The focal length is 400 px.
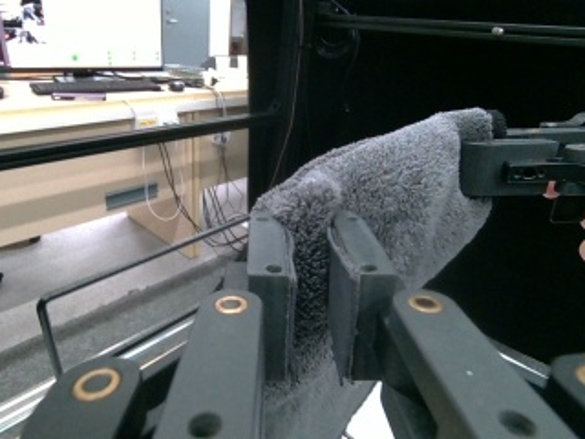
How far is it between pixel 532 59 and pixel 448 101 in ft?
0.757

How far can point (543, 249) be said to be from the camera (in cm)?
111.4

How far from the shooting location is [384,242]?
0.144 metres

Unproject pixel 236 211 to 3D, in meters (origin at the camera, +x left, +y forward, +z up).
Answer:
(0.283, 1.977, 0.041)

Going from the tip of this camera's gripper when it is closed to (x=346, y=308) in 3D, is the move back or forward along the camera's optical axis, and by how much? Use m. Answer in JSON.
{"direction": "back", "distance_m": 0.030}

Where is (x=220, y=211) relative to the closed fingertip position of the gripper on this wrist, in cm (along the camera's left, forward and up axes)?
(35.3, 178.9, 4.8)

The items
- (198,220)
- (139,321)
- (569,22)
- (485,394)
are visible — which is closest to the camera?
(485,394)

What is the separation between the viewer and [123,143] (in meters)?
1.002

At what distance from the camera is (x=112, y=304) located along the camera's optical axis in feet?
4.757

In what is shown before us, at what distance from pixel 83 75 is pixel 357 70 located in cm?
103.8

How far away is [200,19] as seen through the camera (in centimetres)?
457.7

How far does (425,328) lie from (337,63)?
4.762ft

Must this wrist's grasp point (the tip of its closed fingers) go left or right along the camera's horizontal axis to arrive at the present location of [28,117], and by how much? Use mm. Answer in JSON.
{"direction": "left", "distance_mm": 749}

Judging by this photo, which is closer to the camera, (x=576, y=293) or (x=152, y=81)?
(x=576, y=293)

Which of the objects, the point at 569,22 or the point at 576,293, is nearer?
the point at 569,22

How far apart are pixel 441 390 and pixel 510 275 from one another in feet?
4.266

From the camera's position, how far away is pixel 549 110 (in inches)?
41.42

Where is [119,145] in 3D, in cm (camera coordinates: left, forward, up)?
(44.8, 99.4, 19.2)

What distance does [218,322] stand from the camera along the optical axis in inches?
2.54

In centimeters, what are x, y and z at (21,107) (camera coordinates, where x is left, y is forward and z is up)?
(77.7, 107.2, 32.3)

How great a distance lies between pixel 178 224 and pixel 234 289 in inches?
68.07

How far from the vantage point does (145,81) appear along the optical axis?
4.999 feet

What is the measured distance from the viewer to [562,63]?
3.295ft

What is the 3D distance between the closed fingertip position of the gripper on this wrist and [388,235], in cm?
4.5

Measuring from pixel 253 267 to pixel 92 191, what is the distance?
4.688 ft

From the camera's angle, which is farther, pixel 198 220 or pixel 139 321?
pixel 198 220

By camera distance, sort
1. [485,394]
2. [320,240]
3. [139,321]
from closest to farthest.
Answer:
[485,394] → [320,240] → [139,321]
